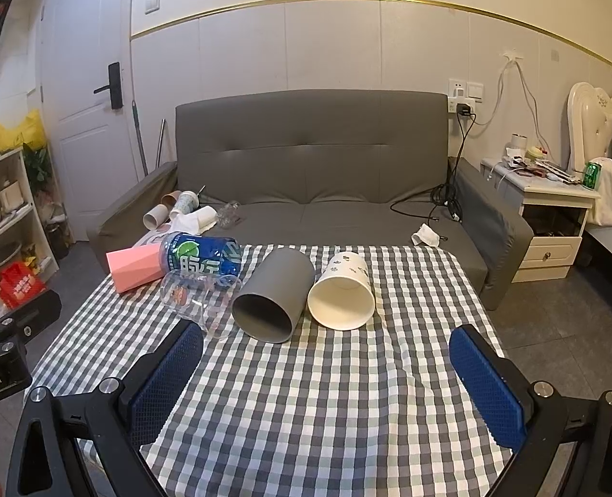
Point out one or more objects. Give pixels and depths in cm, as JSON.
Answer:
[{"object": "nightstand", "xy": [549, 213], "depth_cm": 101.1}, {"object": "grey cup", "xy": [273, 297], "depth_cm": 27.7}]

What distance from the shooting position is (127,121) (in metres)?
1.21

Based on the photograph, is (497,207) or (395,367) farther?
(497,207)

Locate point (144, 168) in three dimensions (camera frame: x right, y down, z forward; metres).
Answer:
(-0.751, -0.358, 1.190)

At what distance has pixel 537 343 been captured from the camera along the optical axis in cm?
75.3

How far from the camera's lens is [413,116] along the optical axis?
3.250 feet

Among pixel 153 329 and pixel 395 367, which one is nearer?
pixel 395 367

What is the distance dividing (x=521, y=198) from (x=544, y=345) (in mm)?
536

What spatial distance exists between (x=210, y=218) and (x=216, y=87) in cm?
59.4

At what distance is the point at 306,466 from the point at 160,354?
0.18 m

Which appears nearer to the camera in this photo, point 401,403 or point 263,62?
point 401,403

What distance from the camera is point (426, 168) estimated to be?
105.0cm

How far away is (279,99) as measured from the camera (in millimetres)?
1038

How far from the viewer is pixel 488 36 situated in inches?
32.76

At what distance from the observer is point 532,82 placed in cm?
89.0

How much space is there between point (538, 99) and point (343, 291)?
1.41 m

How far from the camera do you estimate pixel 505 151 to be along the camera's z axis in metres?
1.09

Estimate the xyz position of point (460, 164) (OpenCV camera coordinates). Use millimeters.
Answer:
(600, -327, 1011)
